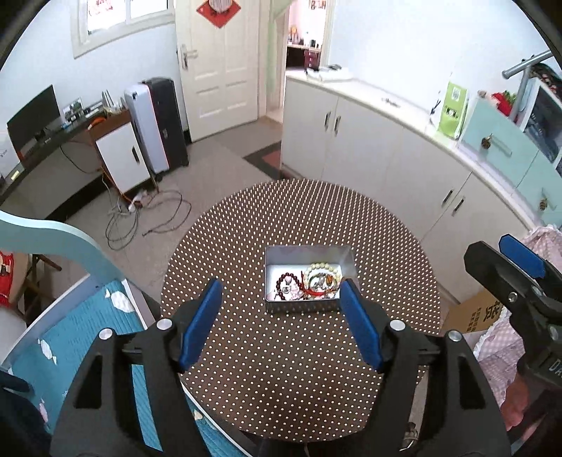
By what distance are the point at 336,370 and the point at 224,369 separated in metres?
0.166

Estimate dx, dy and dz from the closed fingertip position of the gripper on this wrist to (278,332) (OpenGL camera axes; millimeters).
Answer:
(-2, -122, -173)

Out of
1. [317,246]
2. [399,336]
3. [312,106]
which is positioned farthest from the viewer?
[312,106]

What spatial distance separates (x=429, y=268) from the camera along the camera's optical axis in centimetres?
38.2

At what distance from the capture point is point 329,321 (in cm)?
31.6

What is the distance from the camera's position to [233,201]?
0.465m

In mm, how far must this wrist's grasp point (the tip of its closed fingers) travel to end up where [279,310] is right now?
202

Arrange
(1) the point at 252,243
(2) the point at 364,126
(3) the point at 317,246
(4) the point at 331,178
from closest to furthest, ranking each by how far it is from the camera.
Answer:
1. (3) the point at 317,246
2. (1) the point at 252,243
3. (2) the point at 364,126
4. (4) the point at 331,178

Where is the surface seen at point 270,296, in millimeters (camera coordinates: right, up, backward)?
(-16, -108, -336)

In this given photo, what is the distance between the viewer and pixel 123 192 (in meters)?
1.155

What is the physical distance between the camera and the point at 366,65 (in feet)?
3.358

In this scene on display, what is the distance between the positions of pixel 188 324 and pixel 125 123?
1.335 meters

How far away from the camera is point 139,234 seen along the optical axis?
45.40 inches

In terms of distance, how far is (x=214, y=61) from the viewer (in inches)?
54.01

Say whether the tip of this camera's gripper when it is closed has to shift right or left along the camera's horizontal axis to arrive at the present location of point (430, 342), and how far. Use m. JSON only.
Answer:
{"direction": "right", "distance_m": 0.060}

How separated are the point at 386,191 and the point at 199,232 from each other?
951 mm

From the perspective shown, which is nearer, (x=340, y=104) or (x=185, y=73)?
(x=340, y=104)

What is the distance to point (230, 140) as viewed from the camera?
1.858 meters

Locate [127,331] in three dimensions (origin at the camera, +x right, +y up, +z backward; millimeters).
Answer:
(-453, -305, -473)

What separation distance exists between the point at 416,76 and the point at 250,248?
131.9cm

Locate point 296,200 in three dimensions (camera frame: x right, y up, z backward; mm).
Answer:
(35, 62, -477)

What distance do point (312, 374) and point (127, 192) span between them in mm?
1516

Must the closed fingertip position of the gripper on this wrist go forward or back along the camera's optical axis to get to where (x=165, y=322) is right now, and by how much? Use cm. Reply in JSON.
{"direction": "back", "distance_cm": 5.5}

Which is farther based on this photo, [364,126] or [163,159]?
[163,159]

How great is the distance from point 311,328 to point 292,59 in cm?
460.8

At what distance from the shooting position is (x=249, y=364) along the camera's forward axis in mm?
269

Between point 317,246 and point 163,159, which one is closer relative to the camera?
point 317,246
